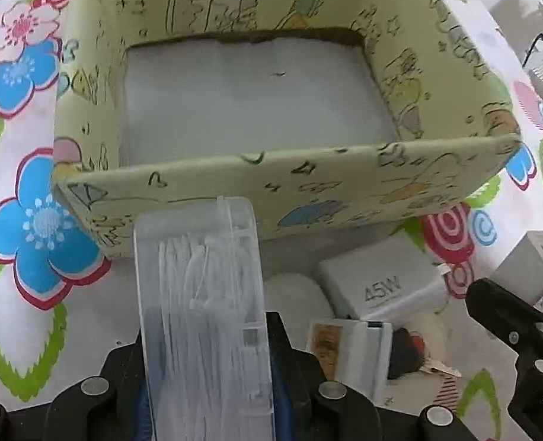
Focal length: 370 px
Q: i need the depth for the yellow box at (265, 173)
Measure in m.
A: ~0.110 m
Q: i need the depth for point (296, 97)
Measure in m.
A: ~0.232 m
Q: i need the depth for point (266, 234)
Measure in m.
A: ~0.172 m
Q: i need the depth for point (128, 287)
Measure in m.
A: ~0.180 m
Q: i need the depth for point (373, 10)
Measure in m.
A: ~0.219 m
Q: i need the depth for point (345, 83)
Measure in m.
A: ~0.246 m
